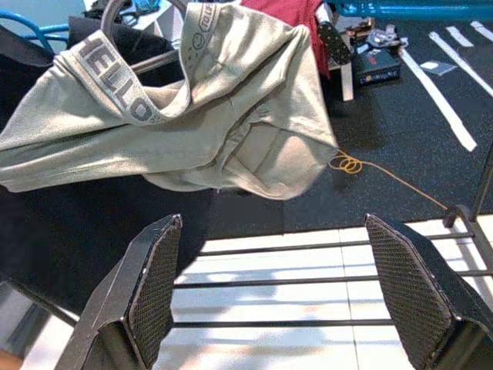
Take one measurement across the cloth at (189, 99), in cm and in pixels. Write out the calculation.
Physical size ≈ 28.3 cm
Edges: (26, 95), (323, 103)
Size in pixels = sqrt((323 - 26)^2 + (103 - 95)^2) = 297 px
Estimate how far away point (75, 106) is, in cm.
26.0
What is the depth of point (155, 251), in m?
0.09
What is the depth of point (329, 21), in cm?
105.3
